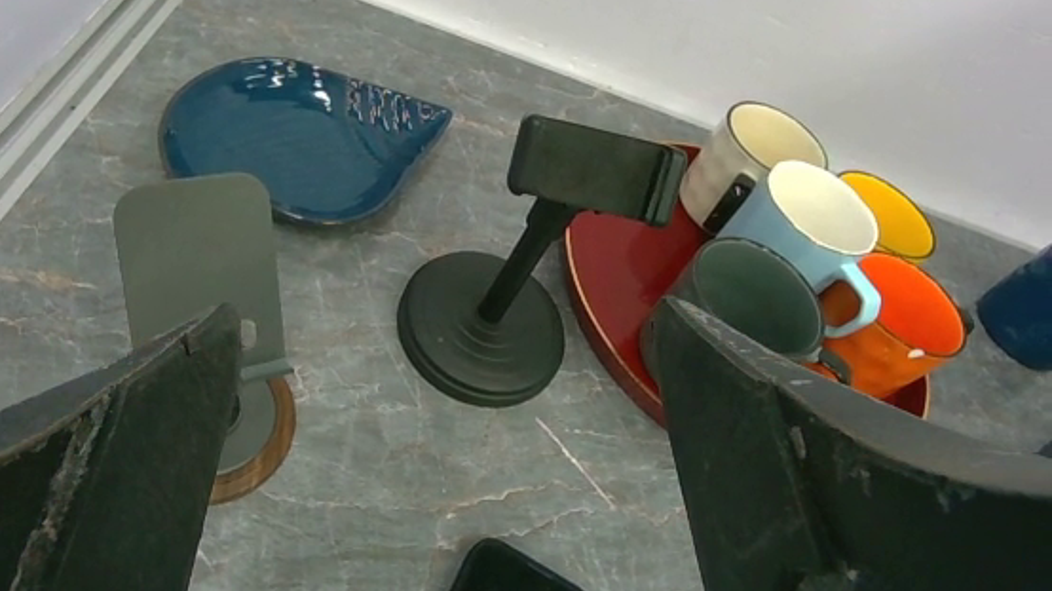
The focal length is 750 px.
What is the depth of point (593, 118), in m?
0.683
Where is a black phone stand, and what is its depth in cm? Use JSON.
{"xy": [479, 325], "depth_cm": 47.3}
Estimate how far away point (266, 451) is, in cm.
39.5
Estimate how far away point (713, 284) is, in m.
0.493
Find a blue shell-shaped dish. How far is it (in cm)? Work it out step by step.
Location: (333, 141)
Edges: (172, 102), (407, 175)
Size in the image = √((407 - 172)² + (175 - 102)²) = 246 px
Real size ≈ 16.7 cm
Depth = focal length × real size / size in the image = 750 × 16.7 / 246 = 50.9 cm
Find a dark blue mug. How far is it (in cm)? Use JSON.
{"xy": [1016, 310], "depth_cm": 63.4}
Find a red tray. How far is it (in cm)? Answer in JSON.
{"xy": [623, 263], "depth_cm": 57.0}
